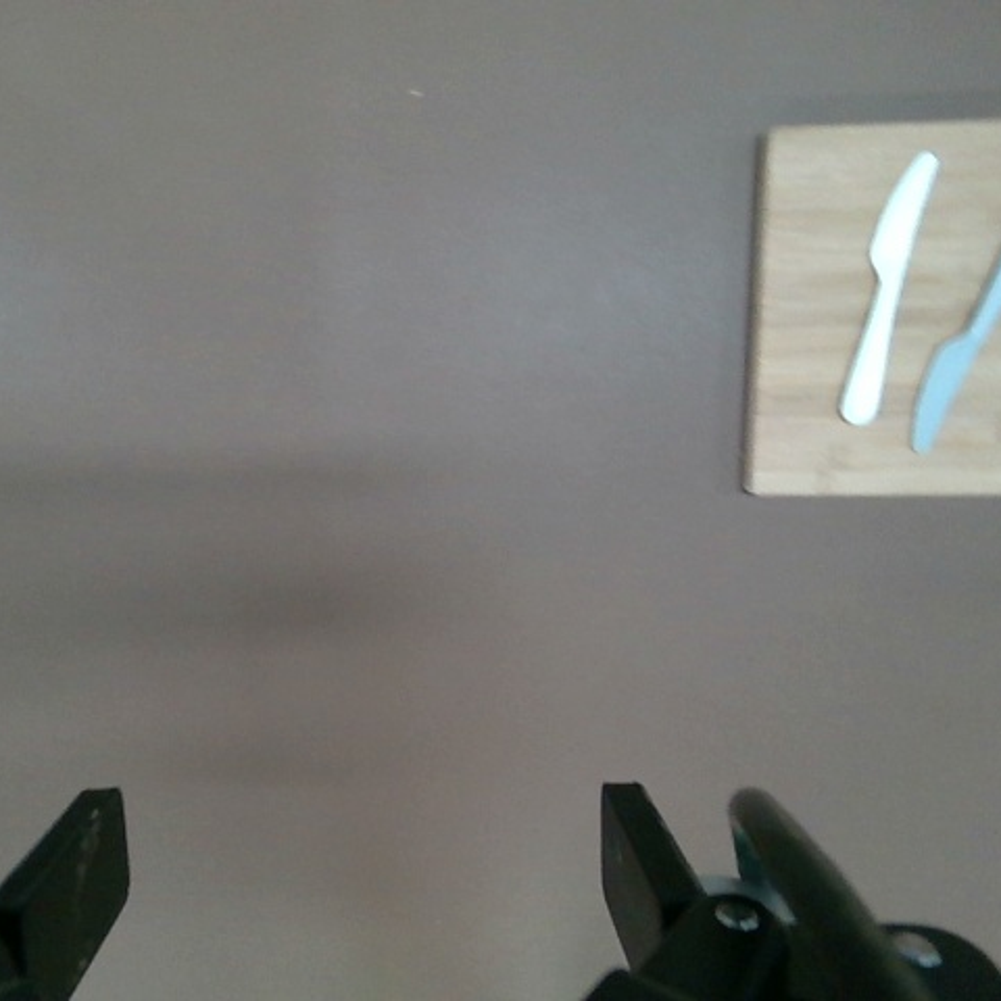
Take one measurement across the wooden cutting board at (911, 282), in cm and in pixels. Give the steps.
Actual size ≈ 23.9 cm
Opposite edges: (911, 124), (911, 493)
Apparent size = 493 - 124 = 369 px
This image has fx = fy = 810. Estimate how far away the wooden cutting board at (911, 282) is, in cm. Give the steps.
Distance = focal length × actual size / apparent size = 810 × 23.9 / 369 = 52.5 cm
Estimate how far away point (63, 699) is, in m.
0.61
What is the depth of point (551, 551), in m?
0.58
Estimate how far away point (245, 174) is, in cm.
54.4
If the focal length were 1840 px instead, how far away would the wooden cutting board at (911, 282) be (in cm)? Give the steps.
Distance = focal length × actual size / apparent size = 1840 × 23.9 / 369 = 119.2 cm
